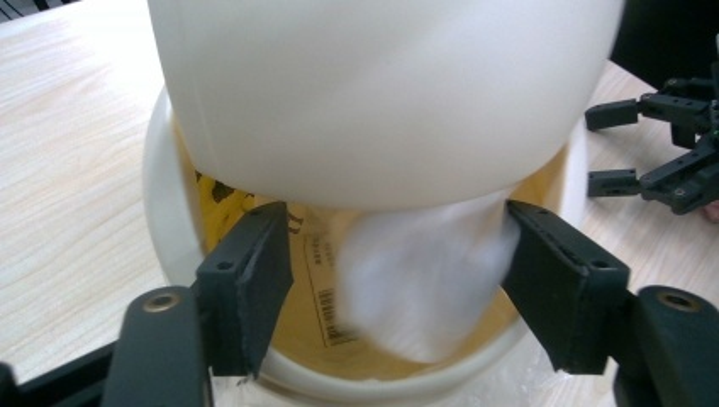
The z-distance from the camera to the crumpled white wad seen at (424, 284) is 0.096 meters.
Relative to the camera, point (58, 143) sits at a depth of 0.269 meters.
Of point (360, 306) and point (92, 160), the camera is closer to point (360, 306).
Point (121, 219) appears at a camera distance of 0.246 meters.
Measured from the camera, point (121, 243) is 0.238 meters away.
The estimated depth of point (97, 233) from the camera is 0.240 meters.
